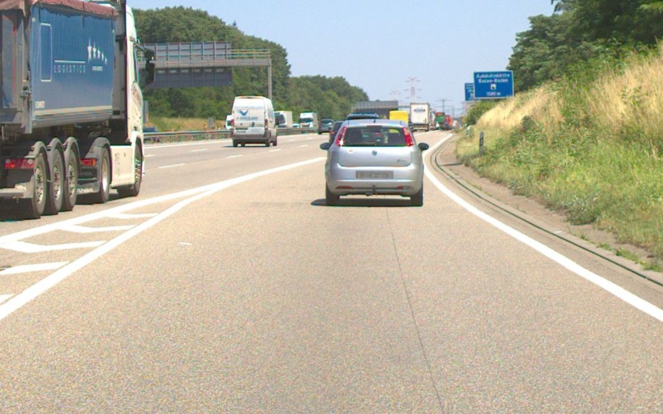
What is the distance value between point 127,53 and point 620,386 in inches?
1096

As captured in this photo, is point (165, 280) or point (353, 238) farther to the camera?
point (353, 238)

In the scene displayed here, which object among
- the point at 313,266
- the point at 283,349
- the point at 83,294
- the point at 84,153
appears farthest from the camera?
the point at 84,153

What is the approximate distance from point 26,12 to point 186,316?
14.6m

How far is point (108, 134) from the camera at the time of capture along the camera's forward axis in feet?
116

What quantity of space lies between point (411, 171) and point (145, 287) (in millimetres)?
16949

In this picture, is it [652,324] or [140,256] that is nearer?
[652,324]

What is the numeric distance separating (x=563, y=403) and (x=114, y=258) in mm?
10086

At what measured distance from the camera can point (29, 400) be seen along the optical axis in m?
10.8

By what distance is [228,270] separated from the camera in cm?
1889

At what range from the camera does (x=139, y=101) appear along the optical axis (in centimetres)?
3868

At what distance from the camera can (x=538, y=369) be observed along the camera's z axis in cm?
1213

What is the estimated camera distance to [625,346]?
13252 mm

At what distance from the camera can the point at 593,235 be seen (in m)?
24.3

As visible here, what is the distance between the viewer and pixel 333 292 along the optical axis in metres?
16.9

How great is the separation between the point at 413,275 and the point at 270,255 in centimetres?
240

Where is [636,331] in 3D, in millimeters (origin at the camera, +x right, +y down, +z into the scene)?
(2049, 830, 14161)

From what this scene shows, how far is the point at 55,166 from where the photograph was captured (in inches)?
1224

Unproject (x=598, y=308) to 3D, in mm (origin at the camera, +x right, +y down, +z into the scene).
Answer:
(2006, 754, 15840)

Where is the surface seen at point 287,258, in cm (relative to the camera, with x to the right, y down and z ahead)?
(-43, 50, 2039)

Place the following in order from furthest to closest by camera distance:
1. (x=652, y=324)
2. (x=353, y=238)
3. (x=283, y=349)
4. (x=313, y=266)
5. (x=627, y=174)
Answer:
(x=627, y=174) → (x=353, y=238) → (x=313, y=266) → (x=652, y=324) → (x=283, y=349)

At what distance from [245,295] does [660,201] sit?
11239 mm

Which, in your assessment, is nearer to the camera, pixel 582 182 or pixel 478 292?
pixel 478 292
